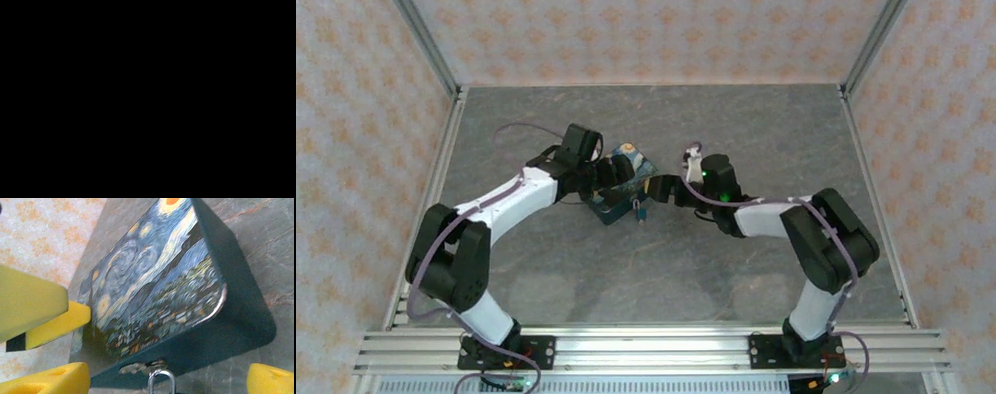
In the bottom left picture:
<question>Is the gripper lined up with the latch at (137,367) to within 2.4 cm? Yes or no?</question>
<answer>no</answer>
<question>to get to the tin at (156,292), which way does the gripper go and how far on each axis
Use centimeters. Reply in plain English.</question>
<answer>0.8 cm left, 1.7 cm up and 5.0 cm forward to reach the tin at (156,292).</answer>
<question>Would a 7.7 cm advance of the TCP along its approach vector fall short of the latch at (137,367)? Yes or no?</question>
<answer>no</answer>
